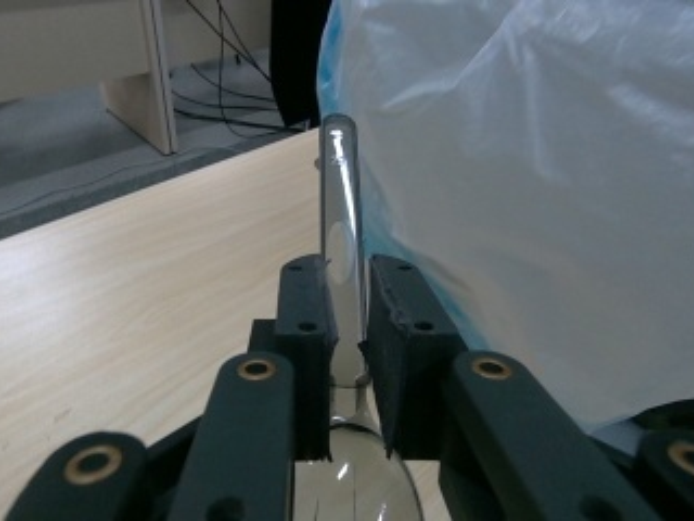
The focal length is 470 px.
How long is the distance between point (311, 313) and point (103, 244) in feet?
1.236

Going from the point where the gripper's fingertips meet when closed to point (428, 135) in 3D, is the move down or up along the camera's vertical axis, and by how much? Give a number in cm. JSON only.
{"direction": "up", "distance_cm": 5.2}

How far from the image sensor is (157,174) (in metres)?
1.670

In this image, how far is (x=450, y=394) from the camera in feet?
0.243

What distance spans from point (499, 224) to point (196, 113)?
2.070m

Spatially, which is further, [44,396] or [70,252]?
[70,252]

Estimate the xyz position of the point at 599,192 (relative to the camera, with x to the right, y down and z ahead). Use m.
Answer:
(0.078, -0.021, 0.153)

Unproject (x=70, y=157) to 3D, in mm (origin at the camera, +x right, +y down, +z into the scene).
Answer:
(-1040, -388, 1687)

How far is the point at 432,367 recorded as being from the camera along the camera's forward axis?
0.079 m

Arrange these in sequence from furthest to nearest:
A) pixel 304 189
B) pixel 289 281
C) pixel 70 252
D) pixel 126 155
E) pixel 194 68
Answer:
pixel 194 68, pixel 126 155, pixel 304 189, pixel 70 252, pixel 289 281

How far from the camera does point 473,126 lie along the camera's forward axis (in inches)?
6.26

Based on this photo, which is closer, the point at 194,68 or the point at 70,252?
the point at 70,252

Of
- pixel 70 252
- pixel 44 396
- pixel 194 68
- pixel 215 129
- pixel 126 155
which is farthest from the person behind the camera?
pixel 194 68

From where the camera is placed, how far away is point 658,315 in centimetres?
16.7

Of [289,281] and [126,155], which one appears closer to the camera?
[289,281]

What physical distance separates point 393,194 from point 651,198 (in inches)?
3.45

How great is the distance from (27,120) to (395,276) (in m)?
2.273

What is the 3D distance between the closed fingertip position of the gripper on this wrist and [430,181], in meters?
0.082

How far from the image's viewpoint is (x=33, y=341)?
0.313 m

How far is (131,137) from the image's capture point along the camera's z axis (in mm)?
1836

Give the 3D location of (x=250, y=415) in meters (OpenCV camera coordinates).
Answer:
(-0.013, 0.020, 0.060)

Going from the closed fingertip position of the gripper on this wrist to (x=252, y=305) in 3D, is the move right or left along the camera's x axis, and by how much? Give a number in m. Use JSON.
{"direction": "left", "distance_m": 0.076}

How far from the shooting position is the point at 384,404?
0.087m

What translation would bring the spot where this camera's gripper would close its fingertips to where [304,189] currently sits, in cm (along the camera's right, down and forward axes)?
(-4.6, -8.2, 38.3)

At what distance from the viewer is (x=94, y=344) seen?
0.319 meters

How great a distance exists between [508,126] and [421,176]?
37mm

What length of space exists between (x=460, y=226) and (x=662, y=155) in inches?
2.62
